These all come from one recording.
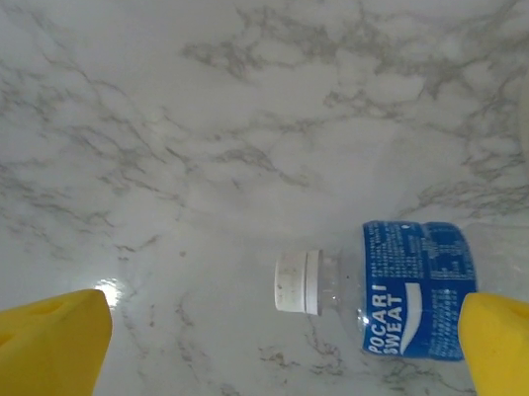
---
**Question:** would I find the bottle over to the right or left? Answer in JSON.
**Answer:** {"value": "right"}

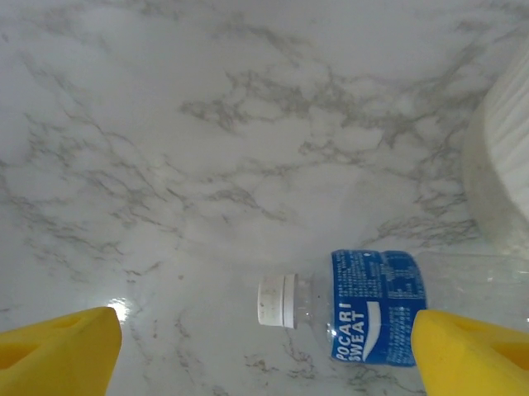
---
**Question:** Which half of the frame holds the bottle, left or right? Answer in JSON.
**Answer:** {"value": "right"}

